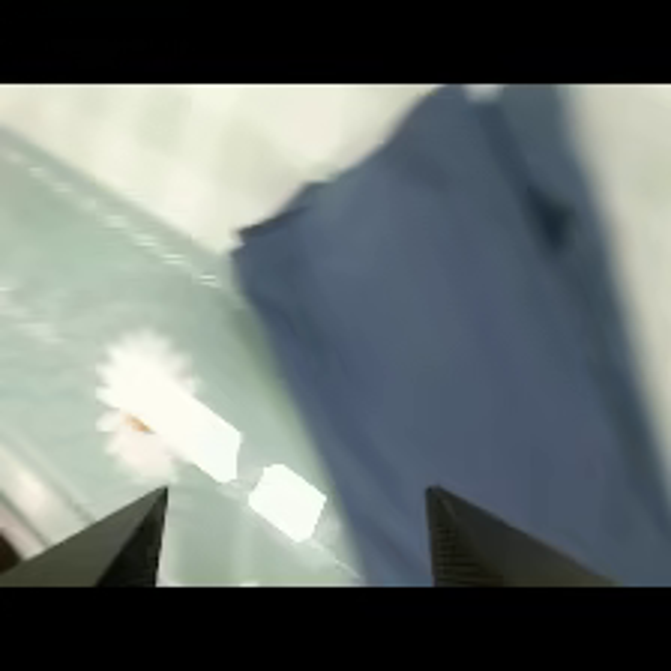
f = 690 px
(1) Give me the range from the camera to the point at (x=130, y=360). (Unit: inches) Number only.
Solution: 20.6
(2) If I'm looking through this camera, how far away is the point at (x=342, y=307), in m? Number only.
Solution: 0.396
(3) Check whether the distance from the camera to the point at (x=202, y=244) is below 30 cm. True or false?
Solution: false
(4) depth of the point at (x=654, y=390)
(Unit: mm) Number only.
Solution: 309
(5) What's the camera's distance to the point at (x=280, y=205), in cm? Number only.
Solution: 40.8
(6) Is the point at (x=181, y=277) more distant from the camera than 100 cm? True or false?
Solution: false
